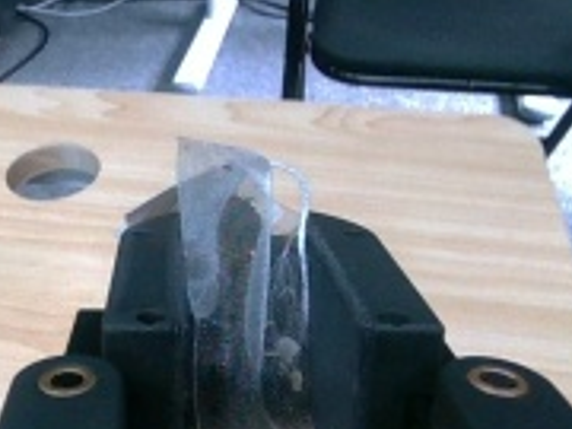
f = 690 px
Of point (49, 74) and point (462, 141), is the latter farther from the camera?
No

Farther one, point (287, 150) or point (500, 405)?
Point (287, 150)

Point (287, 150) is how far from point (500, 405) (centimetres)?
30.7 centimeters

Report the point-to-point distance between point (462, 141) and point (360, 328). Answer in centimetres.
32.3 centimeters

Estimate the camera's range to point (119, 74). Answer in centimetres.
163.8 centimeters

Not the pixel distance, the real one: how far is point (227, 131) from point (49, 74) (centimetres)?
138.9 centimeters

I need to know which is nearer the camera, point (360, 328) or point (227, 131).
Point (360, 328)

